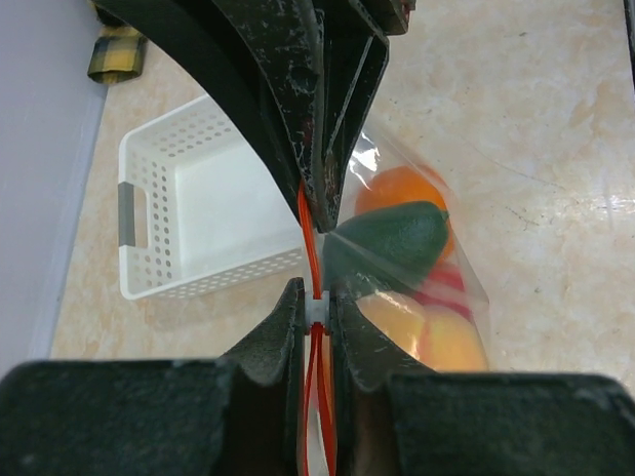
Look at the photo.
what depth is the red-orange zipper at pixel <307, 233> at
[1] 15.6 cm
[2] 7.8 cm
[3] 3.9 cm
1

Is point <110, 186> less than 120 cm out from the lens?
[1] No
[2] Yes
2

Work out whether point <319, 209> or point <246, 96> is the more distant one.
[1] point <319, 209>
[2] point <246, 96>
1

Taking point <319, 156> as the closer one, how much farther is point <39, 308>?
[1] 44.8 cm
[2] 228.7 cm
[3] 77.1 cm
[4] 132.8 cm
1

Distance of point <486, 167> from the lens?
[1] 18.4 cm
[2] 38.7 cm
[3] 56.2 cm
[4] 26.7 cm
2

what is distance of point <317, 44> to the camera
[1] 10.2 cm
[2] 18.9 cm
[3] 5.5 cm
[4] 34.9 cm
1

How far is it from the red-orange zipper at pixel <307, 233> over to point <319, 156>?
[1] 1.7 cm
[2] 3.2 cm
2

